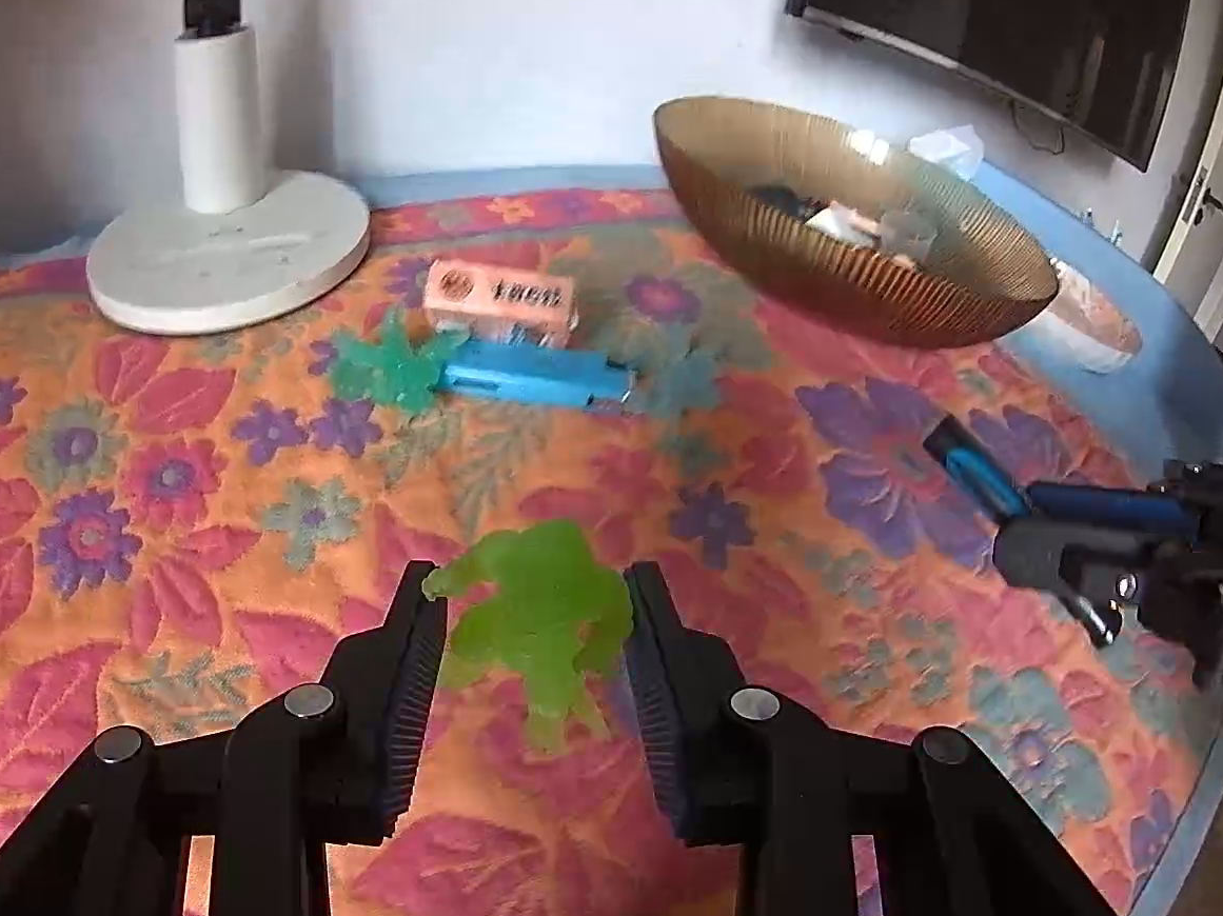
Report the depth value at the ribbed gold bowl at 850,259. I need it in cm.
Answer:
About 24.3 cm.
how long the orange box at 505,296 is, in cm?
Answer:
About 5.9 cm.
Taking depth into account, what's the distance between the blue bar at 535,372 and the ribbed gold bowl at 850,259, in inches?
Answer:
About 5.6 in.
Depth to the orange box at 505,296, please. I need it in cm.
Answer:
About 23.9 cm.
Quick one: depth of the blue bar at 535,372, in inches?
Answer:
About 9.8 in.
